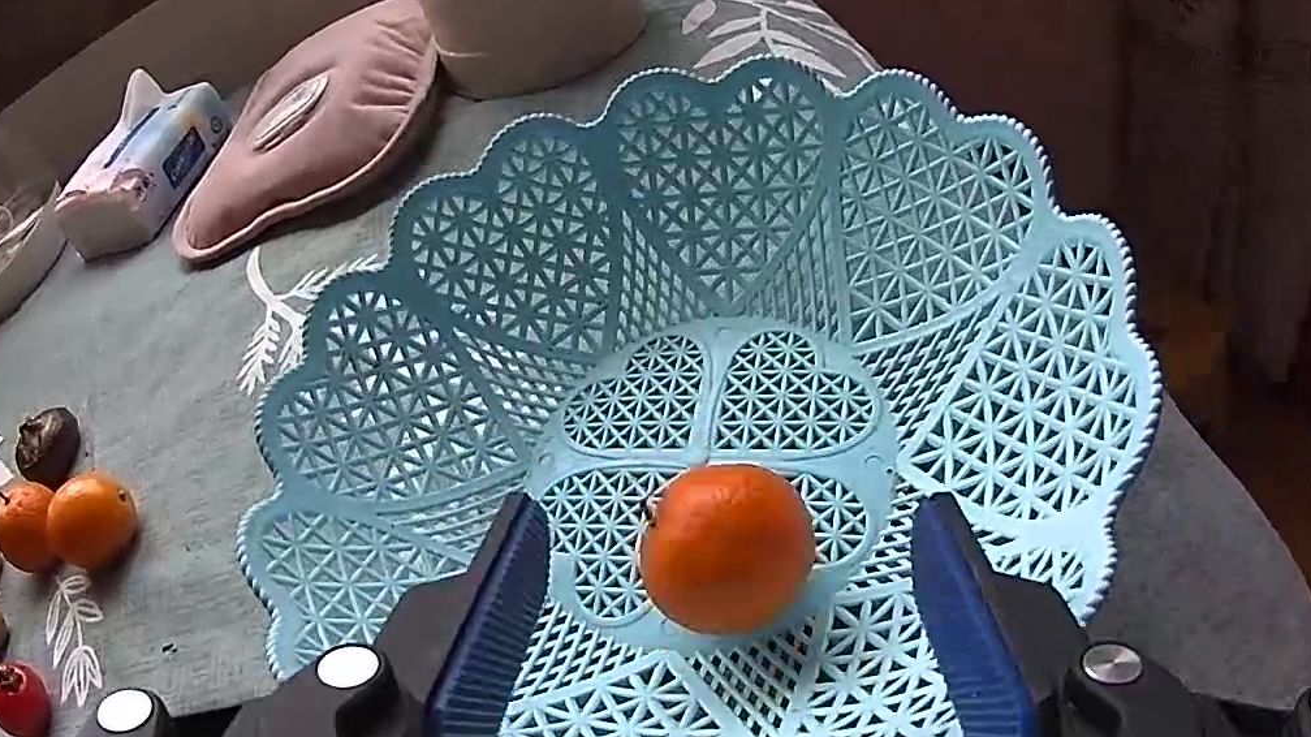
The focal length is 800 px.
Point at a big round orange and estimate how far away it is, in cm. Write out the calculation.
Pixel: (728, 547)
Opposite edges: (638, 548), (814, 548)
Size in the image = 814 - 638 = 176 px
True size ≈ 3.7 cm
Distance from the camera = focal length × true size / size in the image = 800 × 3.7 / 176 = 16.8 cm
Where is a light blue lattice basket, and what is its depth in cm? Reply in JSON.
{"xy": [850, 294], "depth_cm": 23.8}
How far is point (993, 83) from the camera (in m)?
0.828
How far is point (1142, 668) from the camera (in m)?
0.072
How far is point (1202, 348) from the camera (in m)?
0.855
